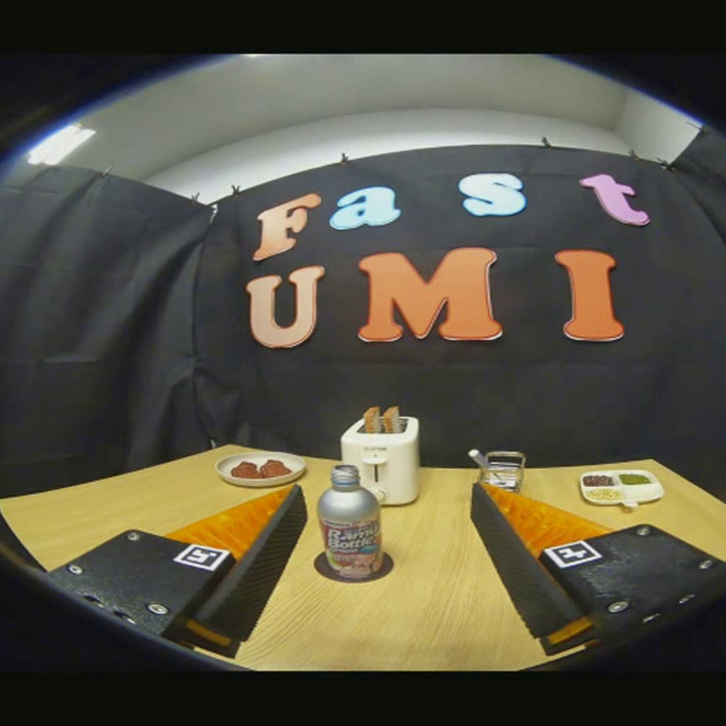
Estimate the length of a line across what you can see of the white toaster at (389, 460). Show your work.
Actual size ~ 13.0 cm
Endpoints: (342, 460), (418, 460)
Size in the image = 418 - 342 = 76 px
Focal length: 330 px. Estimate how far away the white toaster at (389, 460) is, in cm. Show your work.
Distance = focal length * actual size / size in the image = 330 * 13.0 / 76 = 56.4 cm
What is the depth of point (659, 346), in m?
0.579
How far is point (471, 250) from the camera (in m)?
0.706
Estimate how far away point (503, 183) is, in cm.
65.8
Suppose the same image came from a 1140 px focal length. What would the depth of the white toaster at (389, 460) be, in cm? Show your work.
Distance = focal length * actual size / size in the image = 1140 * 13.0 / 76 = 195.0 cm
